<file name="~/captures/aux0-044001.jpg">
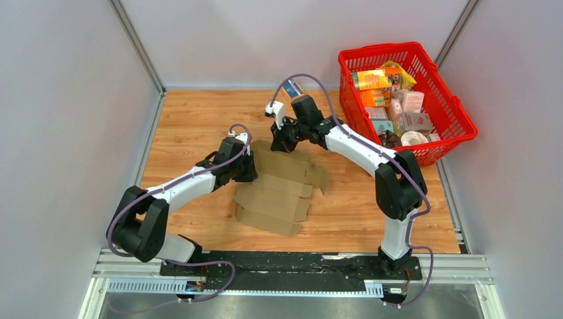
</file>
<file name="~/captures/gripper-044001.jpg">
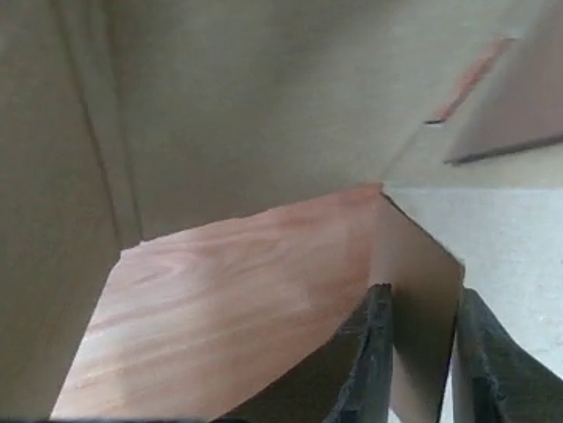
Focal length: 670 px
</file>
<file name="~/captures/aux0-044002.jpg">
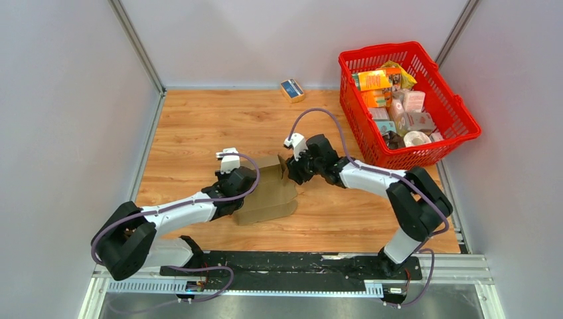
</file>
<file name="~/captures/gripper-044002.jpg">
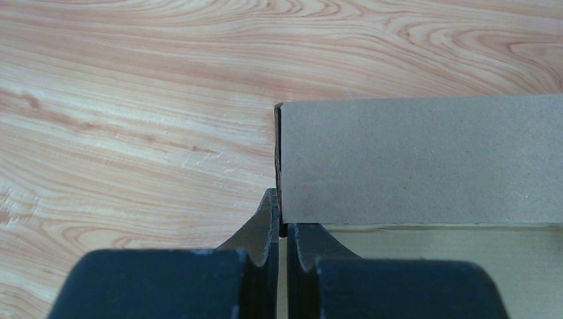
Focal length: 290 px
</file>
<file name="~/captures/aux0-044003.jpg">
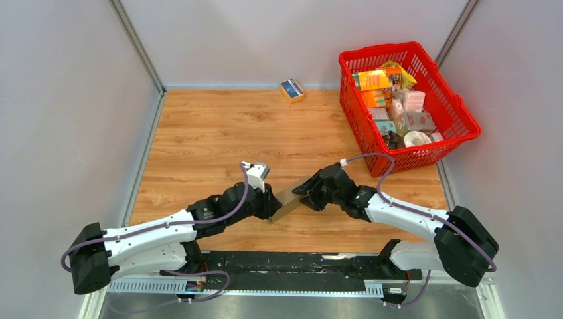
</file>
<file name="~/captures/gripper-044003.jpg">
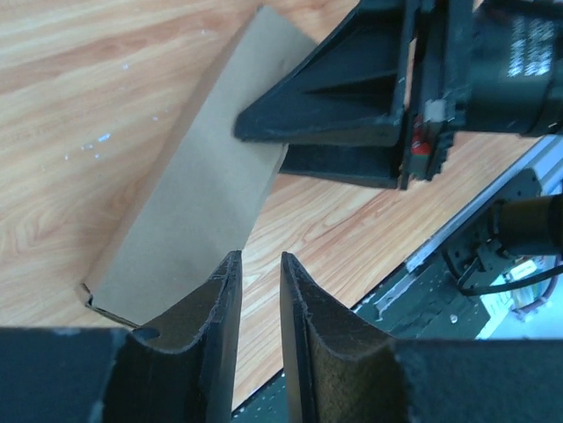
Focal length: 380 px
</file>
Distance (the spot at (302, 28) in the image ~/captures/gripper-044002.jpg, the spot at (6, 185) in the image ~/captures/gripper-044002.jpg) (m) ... 0.268
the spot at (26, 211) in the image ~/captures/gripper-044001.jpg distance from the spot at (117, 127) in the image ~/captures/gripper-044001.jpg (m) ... 0.027
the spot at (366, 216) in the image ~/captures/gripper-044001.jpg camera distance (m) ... 0.190
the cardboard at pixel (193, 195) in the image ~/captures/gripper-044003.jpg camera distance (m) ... 0.175
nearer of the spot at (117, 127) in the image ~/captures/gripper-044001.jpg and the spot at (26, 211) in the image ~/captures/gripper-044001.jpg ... spot at (26, 211) in the image ~/captures/gripper-044001.jpg
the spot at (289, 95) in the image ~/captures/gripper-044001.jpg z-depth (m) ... 0.137
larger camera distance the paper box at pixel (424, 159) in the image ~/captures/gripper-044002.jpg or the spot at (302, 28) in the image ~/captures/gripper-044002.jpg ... spot at (302, 28) in the image ~/captures/gripper-044002.jpg
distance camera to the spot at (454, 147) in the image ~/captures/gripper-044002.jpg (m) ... 0.099
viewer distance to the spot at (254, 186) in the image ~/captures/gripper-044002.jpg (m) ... 0.207
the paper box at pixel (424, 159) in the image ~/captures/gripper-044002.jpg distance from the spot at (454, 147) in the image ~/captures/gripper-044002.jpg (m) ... 0.011
